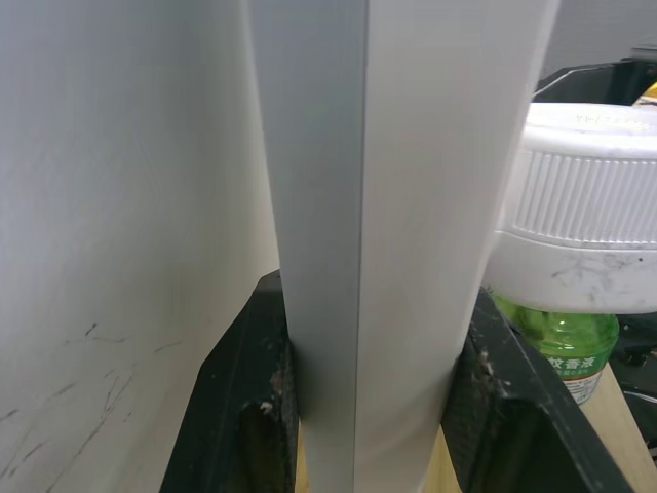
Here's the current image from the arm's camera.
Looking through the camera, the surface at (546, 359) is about 6 centimeters away.
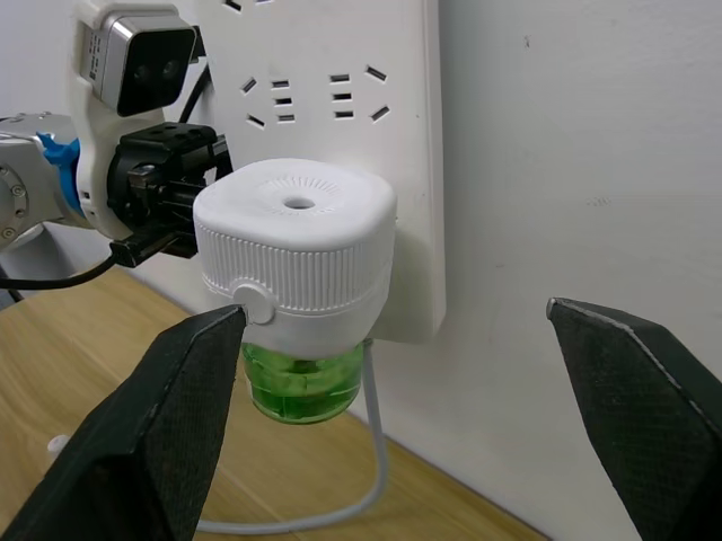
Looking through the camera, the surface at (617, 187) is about 16 centimeters away.
